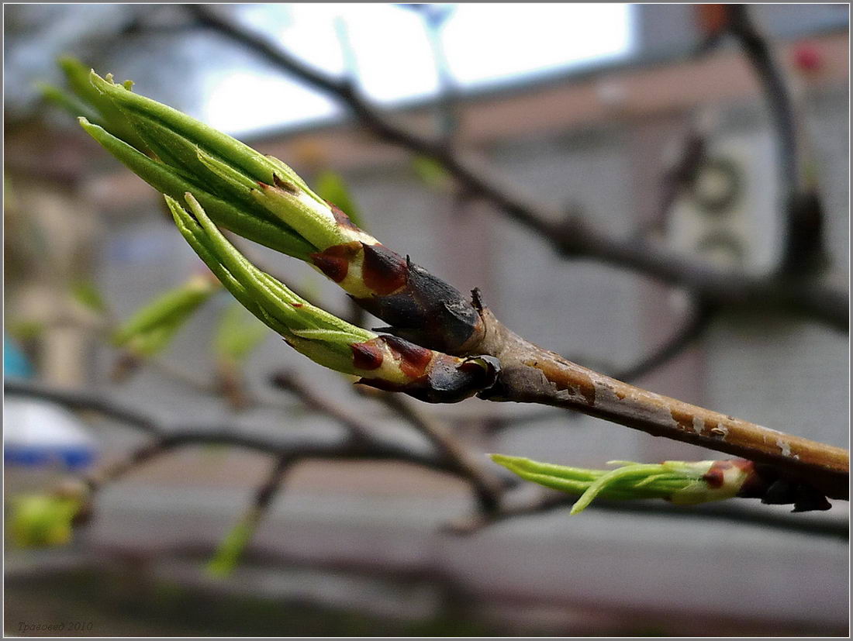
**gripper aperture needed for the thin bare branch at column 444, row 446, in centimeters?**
0.3 cm.

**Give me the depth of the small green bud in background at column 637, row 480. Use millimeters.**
91 mm.

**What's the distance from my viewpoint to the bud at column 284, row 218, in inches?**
3.1 in.

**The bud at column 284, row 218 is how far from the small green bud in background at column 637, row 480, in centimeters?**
3.6 cm.

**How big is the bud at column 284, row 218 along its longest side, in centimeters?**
3.4 cm.

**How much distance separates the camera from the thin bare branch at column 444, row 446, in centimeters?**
17.6 cm.

